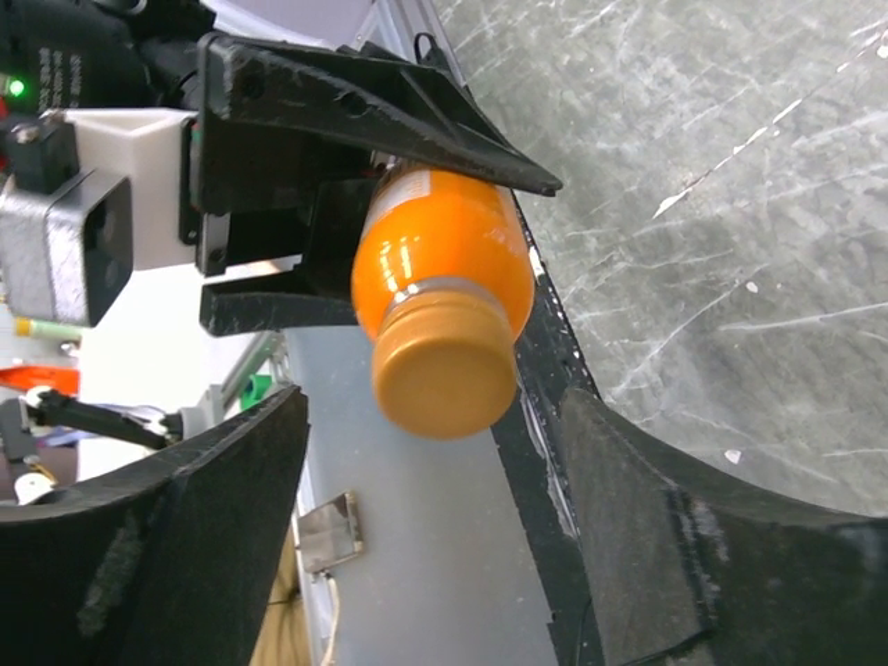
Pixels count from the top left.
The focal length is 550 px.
am I lined up on the cap seen at <444, 372> to within 0.89 inches
Yes.
